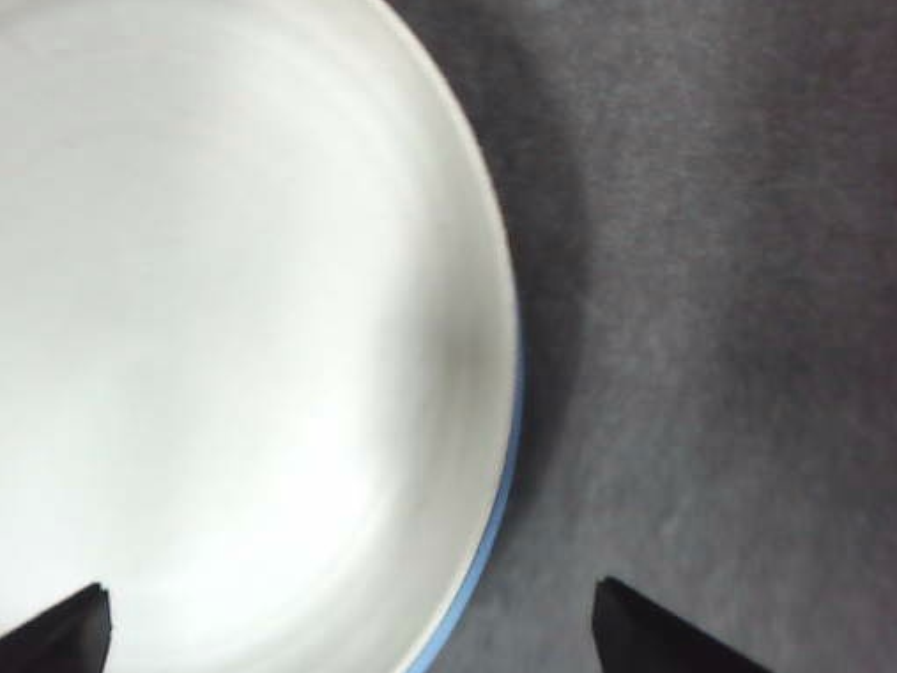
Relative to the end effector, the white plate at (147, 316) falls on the left.
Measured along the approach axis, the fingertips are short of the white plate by 0.10 m.
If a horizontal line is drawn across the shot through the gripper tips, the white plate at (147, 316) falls above it.
